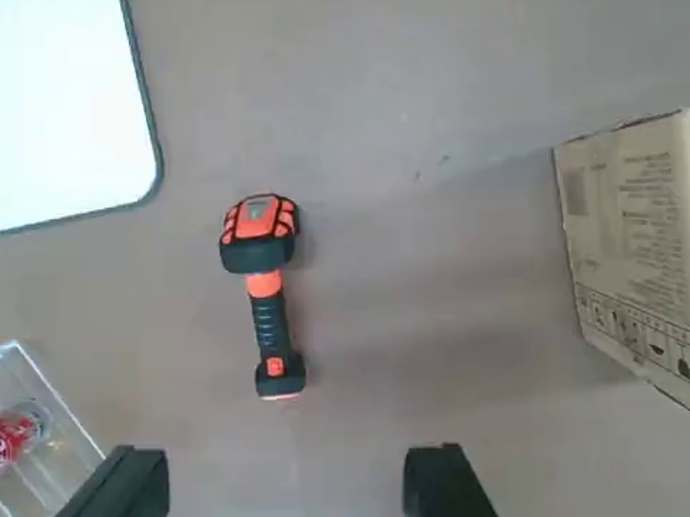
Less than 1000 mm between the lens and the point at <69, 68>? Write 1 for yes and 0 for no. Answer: 1
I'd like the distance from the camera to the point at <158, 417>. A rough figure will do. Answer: 610 mm
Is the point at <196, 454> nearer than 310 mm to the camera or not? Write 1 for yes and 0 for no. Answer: 0
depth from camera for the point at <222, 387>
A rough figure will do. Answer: 602 mm
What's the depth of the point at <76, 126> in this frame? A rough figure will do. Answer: 575 mm
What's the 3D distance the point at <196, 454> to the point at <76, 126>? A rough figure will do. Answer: 380 mm
